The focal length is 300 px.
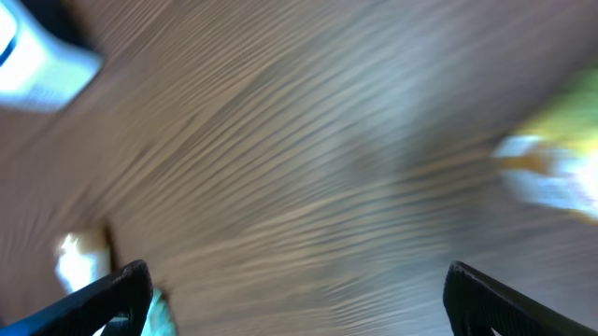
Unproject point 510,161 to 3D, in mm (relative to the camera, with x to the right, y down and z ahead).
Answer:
(141, -3, 198)

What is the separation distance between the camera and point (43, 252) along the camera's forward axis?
0.413 metres

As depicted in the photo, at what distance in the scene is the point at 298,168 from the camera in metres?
0.257

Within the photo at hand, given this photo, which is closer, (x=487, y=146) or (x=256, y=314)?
(x=487, y=146)

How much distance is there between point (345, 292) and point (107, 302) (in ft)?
0.725

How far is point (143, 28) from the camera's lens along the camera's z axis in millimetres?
289

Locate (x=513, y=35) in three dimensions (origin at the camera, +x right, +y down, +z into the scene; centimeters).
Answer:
(13.7, -8.2, 18.9)

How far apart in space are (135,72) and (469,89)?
0.974 ft

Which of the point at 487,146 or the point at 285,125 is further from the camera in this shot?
the point at 285,125

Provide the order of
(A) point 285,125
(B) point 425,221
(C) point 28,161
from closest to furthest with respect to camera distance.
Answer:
1. (B) point 425,221
2. (A) point 285,125
3. (C) point 28,161

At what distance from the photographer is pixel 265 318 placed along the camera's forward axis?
298 millimetres

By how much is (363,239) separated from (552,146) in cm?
13.9

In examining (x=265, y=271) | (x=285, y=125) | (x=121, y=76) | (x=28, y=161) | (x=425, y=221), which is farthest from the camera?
(x=28, y=161)

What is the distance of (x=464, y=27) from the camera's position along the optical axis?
197 mm

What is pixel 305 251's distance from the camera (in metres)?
0.269

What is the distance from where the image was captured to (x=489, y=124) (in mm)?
202

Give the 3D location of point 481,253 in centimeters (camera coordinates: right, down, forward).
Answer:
(13.4, 6.3, 21.7)

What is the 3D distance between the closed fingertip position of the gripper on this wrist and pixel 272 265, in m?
0.199

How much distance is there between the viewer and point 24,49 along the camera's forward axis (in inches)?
10.32

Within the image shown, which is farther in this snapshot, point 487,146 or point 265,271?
point 265,271

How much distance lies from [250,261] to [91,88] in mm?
255

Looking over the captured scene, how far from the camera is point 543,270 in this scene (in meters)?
0.205

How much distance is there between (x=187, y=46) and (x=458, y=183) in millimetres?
254

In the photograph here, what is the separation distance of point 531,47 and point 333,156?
0.479 feet

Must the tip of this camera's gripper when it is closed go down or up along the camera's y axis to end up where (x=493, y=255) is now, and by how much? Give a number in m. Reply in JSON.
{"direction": "down", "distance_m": 0.029}

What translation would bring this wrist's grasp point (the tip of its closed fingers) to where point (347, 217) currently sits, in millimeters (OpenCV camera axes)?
(42, 7, 154)

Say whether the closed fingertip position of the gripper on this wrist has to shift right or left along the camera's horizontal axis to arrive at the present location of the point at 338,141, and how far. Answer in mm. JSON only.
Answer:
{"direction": "right", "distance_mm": 34}
